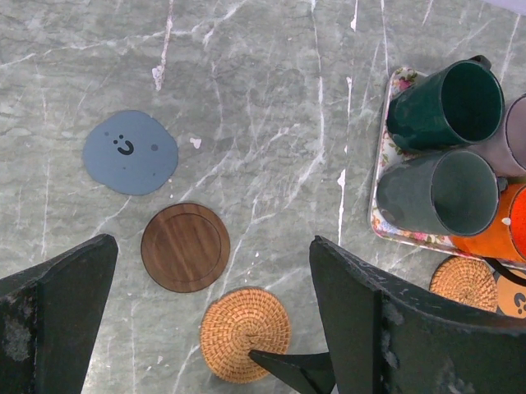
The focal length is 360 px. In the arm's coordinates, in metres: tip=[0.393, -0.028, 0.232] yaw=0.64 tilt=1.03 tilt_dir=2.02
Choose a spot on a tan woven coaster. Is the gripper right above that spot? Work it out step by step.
Tan woven coaster: pixel (246, 324)
Going straight down, the gripper lands at: (156, 239)
Error right in the picture ~ 0.097 m
Error up in the picture ~ -0.088 m
Picture right, in the arm's axes = (cos(yaw), sin(yaw)) = (cos(0.64), sin(0.64)) = (0.802, 0.597)
Picture up, in the arm's axes = (-sin(yaw), cos(yaw)) = (-0.597, 0.802)
Move = error right * picture right + error up * picture up = 0.097 * (0.802, 0.597) + (-0.088) * (-0.597, 0.802) = (0.130, -0.013) m
Target = tip + move = (0.393, -0.028) + (0.130, -0.013) = (0.523, -0.041) m
Length of the move = sqrt(0.130**2 + (-0.013)**2) = 0.131 m
Lined up (within 0.02 m)? 0.131 >= 0.02, so no
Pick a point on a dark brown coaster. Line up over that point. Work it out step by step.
Dark brown coaster: pixel (186, 242)
Going straight down, the gripper lands at: (156, 239)
Error right in the picture ~ 0.029 m
Error up in the picture ~ -0.003 m
Picture right, in the arm's axes = (cos(yaw), sin(yaw)) = (cos(0.64), sin(0.64)) = (0.802, 0.597)
Picture up, in the arm's axes = (-sin(yaw), cos(yaw)) = (-0.597, 0.802)
Move = error right * picture right + error up * picture up = 0.029 * (0.802, 0.597) + (-0.003) * (-0.597, 0.802) = (0.025, 0.015) m
Target = tip + move = (0.393, -0.028) + (0.025, 0.015) = (0.418, -0.013) m
Length of the move = sqrt(0.025**2 + 0.015**2) = 0.029 m
Lined up to begin with (within 0.02 m)? 0.029 >= 0.02, so no
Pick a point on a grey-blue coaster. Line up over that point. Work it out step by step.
Grey-blue coaster: pixel (130, 149)
Going straight down, the gripper lands at: (156, 239)
Error right in the picture ~ -0.029 m
Error up in the picture ~ 0.089 m
Picture right, in the arm's axes = (cos(yaw), sin(yaw)) = (cos(0.64), sin(0.64)) = (0.802, 0.597)
Picture up, in the arm's axes = (-sin(yaw), cos(yaw)) = (-0.597, 0.802)
Move = error right * picture right + error up * picture up = -0.029 * (0.802, 0.597) + 0.089 * (-0.597, 0.802) = (-0.076, 0.054) m
Target = tip + move = (0.393, -0.028) + (-0.076, 0.054) = (0.317, 0.026) m
Length of the move = sqrt((-0.076)**2 + 0.054**2) = 0.093 m
Lined up to begin with (within 0.02 m)? 0.093 >= 0.02, so no
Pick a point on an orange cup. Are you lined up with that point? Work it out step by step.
Orange cup: pixel (524, 237)
Going straight down, the gripper lands at: (156, 239)
Error right in the picture ~ 0.394 m
Error up in the picture ~ 0.005 m
Picture right, in the arm's axes = (cos(yaw), sin(yaw)) = (cos(0.64), sin(0.64)) = (0.802, 0.597)
Picture up, in the arm's axes = (-sin(yaw), cos(yaw)) = (-0.597, 0.802)
Move = error right * picture right + error up * picture up = 0.394 * (0.802, 0.597) + 0.005 * (-0.597, 0.802) = (0.313, 0.239) m
Target = tip + move = (0.393, -0.028) + (0.313, 0.239) = (0.706, 0.211) m
Length of the move = sqrt(0.313**2 + 0.239**2) = 0.394 m
Lined up (within 0.02 m)? 0.394 >= 0.02, so no
